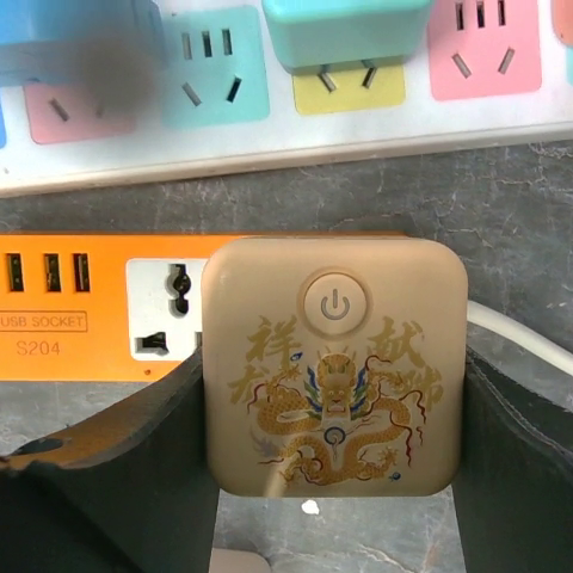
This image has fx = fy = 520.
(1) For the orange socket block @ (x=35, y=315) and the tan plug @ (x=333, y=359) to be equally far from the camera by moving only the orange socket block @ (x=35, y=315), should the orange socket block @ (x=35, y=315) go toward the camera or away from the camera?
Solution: toward the camera
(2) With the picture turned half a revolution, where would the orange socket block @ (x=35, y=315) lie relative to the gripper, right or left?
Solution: right
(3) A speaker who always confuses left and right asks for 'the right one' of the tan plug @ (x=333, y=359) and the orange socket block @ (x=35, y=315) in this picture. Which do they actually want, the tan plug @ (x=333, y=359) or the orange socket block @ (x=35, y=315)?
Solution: the orange socket block
